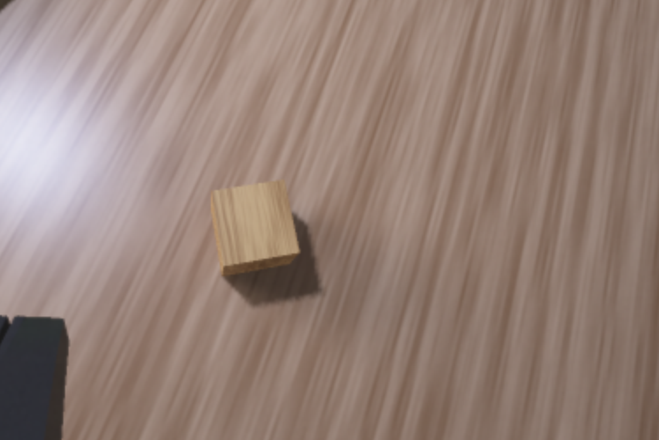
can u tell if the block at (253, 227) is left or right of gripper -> right
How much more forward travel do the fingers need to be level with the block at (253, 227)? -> 10.4 cm
